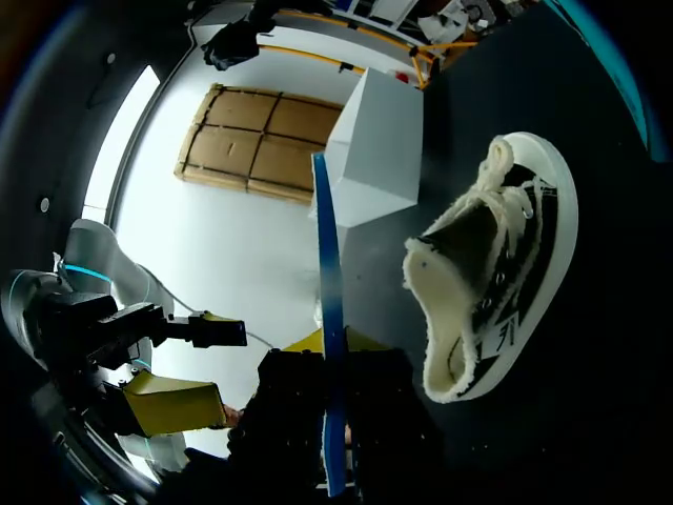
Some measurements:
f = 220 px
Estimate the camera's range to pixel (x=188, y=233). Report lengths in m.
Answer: 1.32 metres.
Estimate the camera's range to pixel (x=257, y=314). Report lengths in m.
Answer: 1.45 metres.
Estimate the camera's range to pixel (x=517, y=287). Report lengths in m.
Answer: 0.11 metres.
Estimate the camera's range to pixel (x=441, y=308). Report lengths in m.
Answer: 0.18 metres.
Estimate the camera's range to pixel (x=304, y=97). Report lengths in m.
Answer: 1.37 metres.
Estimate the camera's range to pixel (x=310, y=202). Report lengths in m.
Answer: 1.41 metres.
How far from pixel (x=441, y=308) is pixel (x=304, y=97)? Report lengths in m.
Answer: 1.73 metres.
